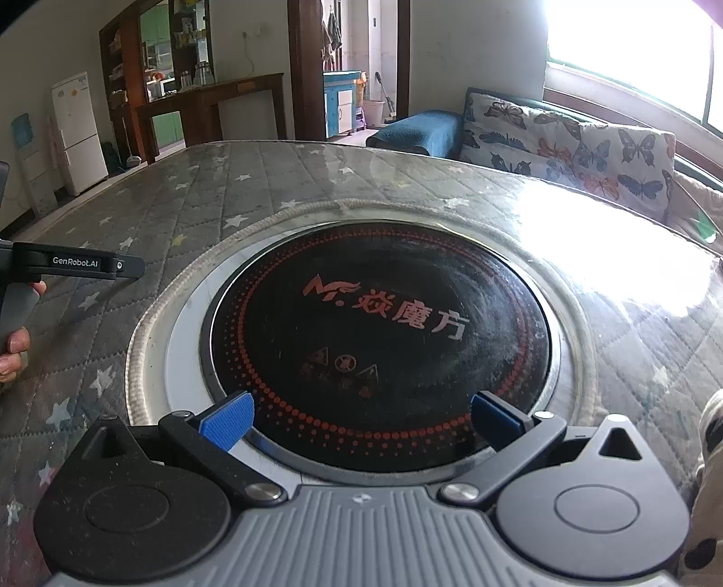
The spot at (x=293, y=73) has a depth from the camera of 73.1 in.
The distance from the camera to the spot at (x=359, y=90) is 119.4 in.
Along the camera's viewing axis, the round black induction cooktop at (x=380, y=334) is 7.8 in out.
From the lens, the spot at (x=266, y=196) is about 13.6 in away.
